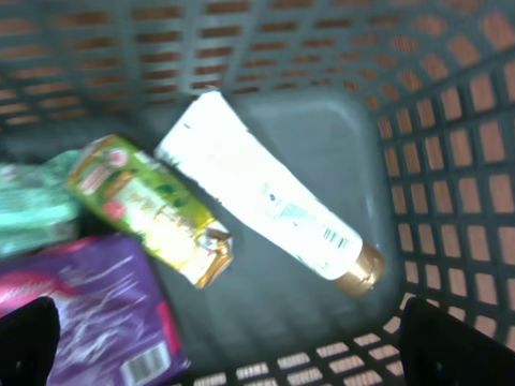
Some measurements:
* **sideways alignment to the tube:** right 36 mm
* **jaw tips to the basket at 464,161 forward along the gripper's pointing direction:** 164 mm
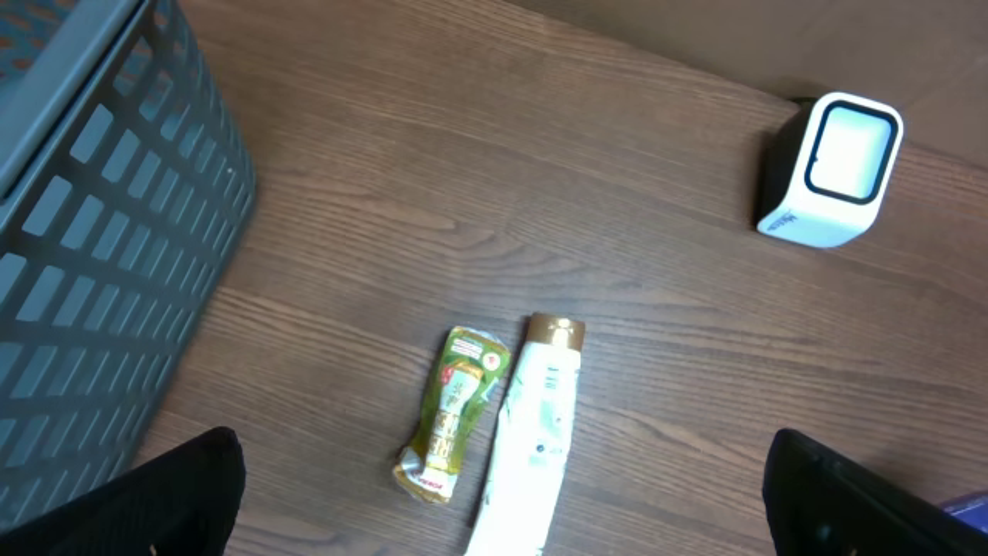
* **sideways alignment to the green packet:** left 33 mm
* **jaw tips to the white tube forward along the gripper's pointing direction:** 233 mm
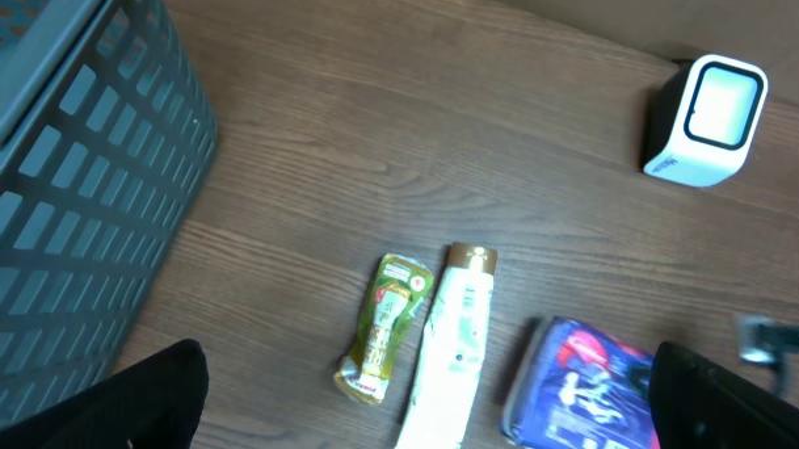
* **sideways alignment to the slatted grey basket at 79,147:** left 190 mm
* **jaw tips to the slatted grey basket at 79,147 forward along the gripper's pointing direction:** 155 mm
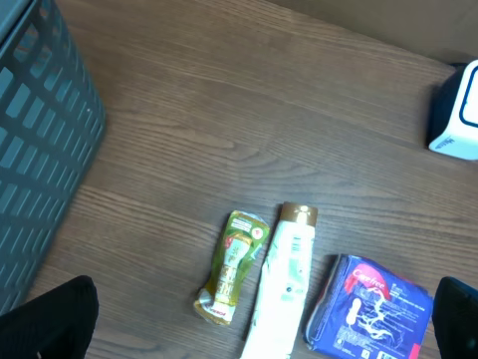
* **sideways alignment to the grey slatted basket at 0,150:** left 195 mm
* **jaw tips to the grey slatted basket forward along the gripper's pointing direction:** 155 mm
